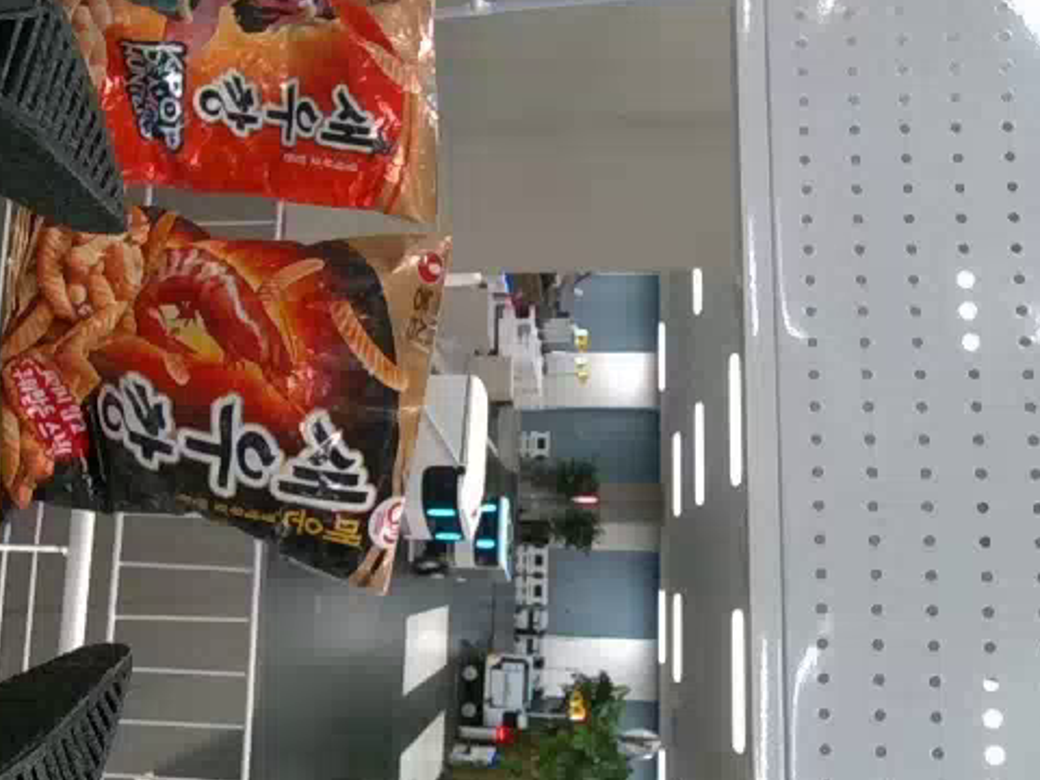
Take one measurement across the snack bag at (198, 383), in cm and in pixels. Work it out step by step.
Actual span ≈ 19.1 cm
Opposite edges: (1, 356), (419, 415)
Span in the image = √((419 − 1)² + (415 − 356)²) = 422 px
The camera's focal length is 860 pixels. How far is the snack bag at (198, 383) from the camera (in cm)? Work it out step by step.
Distance from the camera = focal length × actual span / span in the image = 860 × 19.1 / 422 = 38.9 cm
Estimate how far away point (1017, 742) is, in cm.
37.8
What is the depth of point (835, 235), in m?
0.421
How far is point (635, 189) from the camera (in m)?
1.812
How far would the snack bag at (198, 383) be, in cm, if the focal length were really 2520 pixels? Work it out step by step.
Distance from the camera = focal length × actual span / span in the image = 2520 × 19.1 / 422 = 114.1 cm
